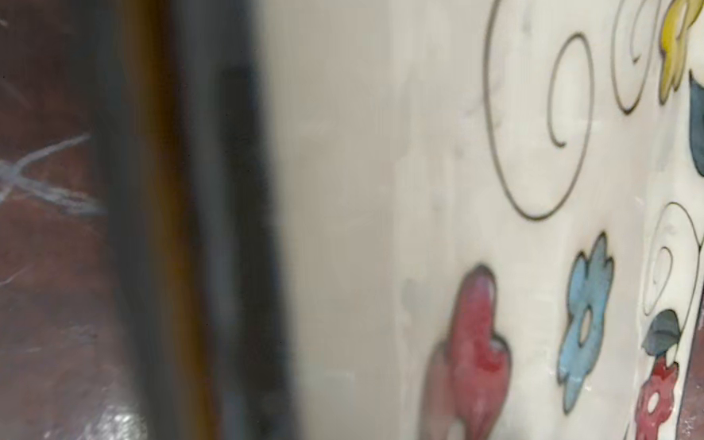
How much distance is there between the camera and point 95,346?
0.14 m

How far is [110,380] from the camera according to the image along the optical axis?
145 millimetres

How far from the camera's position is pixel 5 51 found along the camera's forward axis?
0.12 m

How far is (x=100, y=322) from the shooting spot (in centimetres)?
14.0

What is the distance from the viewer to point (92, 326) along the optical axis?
0.14m

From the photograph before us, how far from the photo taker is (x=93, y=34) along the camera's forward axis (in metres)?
0.12

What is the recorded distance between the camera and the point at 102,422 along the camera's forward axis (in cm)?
14.7

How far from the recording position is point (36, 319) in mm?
136
